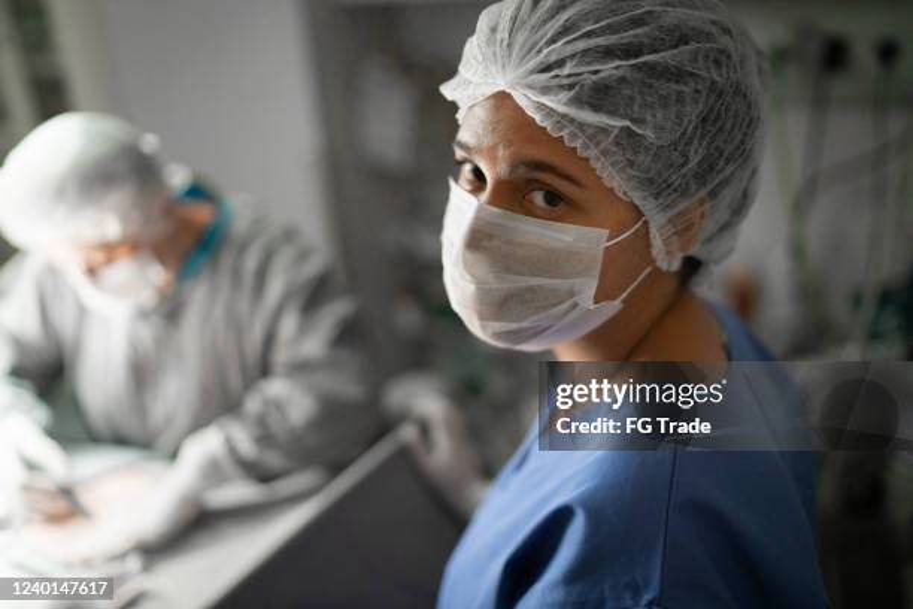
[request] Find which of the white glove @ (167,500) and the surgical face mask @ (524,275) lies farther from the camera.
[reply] The white glove.
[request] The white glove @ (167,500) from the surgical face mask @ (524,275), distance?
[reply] Roughly 45.9 cm.
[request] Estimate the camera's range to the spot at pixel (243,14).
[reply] Roughly 115.6 cm.
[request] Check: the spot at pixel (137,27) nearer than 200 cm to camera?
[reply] Yes.
